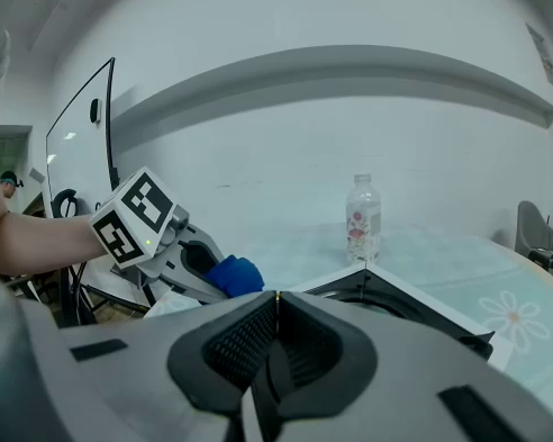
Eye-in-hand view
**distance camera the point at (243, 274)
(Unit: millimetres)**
Its depth is about 222 millimetres.

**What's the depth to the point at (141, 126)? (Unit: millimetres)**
Looks like 769 millimetres.

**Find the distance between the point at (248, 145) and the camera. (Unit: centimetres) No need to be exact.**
The camera is 73 centimetres from the point at (248, 145).

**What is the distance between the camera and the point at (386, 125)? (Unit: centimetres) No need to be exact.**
Roughly 60 centimetres.

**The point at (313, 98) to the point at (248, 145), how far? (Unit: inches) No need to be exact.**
~14 inches

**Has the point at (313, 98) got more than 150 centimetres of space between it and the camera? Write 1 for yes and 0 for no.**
0

